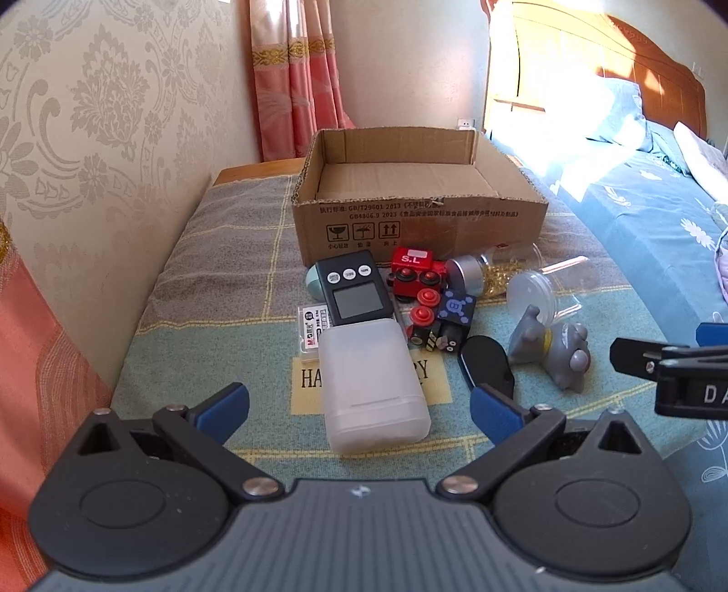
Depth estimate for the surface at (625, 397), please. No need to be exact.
220 mm
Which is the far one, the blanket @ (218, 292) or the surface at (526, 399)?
the blanket @ (218, 292)
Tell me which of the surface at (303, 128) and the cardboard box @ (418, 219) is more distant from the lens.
the surface at (303, 128)
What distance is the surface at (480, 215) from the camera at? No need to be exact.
300 mm
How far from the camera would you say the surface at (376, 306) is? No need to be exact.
278 mm
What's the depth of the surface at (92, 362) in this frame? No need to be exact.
223 mm
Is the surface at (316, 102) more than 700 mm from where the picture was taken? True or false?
true
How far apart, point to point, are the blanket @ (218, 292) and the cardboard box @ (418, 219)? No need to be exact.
210 mm
